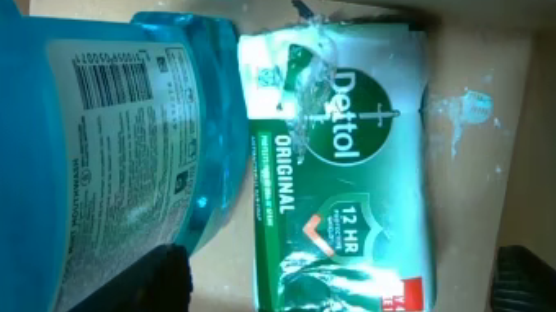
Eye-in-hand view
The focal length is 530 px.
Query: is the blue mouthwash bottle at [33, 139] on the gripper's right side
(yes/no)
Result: no
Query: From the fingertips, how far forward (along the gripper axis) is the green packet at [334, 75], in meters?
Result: 0.064 meters
